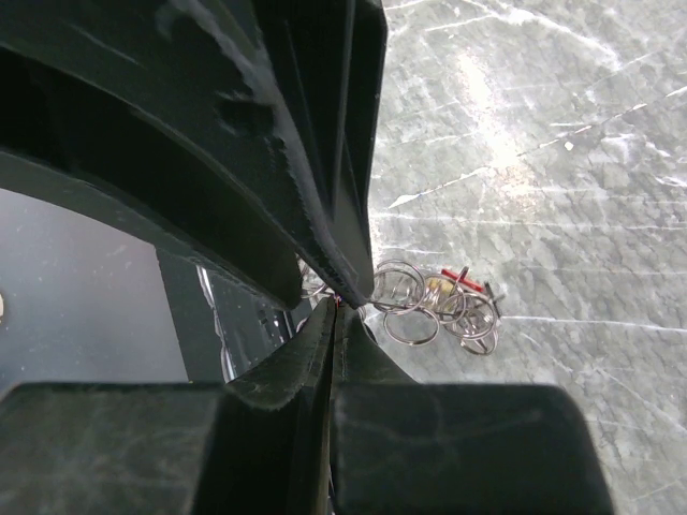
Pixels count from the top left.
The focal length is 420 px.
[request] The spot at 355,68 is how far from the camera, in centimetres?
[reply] 10.9 centimeters
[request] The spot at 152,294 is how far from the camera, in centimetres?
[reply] 45.6 centimeters
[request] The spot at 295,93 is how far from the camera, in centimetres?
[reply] 6.5 centimeters
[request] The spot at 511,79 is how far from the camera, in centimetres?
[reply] 35.5 centimeters
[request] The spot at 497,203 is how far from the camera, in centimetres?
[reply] 35.1 centimeters
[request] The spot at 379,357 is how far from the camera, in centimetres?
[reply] 9.2 centimeters
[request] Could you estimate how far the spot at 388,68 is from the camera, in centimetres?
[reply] 39.2 centimeters
